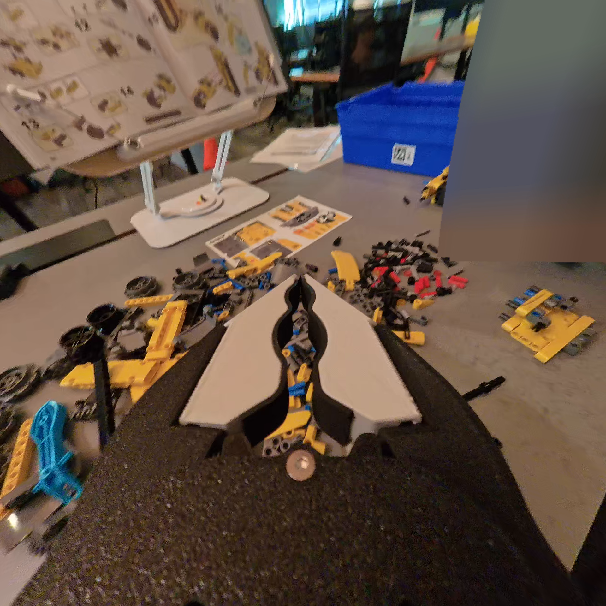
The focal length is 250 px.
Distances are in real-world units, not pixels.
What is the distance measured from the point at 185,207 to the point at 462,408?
0.510 meters

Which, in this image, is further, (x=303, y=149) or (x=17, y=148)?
(x=303, y=149)

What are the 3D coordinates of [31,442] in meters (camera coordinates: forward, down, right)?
(0.204, 0.112, -0.217)

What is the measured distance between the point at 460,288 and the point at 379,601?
0.288m

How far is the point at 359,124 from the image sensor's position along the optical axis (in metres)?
0.476

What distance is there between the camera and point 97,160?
277mm

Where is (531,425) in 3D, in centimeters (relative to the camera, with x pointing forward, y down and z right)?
(17.7, 8.6, 15.9)

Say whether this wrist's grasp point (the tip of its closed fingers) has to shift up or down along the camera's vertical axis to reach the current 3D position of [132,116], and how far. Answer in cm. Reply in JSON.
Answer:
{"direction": "up", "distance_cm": 19.1}

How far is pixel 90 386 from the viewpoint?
22.7 centimetres

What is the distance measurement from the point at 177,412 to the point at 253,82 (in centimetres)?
47.0

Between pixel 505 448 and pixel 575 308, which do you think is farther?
pixel 575 308

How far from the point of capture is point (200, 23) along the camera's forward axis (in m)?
0.314

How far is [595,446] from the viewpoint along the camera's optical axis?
166 millimetres

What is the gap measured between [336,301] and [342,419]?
0.172 ft

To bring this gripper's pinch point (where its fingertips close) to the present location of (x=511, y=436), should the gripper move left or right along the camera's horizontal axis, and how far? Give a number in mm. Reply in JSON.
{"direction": "right", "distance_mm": 143}

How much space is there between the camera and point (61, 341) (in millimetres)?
252

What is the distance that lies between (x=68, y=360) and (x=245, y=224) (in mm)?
283

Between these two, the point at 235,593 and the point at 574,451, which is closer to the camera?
the point at 235,593

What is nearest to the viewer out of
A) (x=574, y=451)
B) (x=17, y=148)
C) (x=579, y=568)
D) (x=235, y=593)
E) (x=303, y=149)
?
(x=235, y=593)

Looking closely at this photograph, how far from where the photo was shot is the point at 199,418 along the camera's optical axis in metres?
0.064

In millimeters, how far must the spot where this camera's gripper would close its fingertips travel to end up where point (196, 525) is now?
122

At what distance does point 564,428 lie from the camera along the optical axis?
0.174m

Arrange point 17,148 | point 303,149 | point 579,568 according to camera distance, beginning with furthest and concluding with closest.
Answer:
point 303,149, point 17,148, point 579,568

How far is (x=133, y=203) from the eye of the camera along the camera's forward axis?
0.528m

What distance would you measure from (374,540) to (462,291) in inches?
11.00

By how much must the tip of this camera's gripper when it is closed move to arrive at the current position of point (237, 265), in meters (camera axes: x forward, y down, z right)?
(0.180, -0.035, -0.086)

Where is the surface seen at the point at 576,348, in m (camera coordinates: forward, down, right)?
(0.201, 0.036, 0.216)
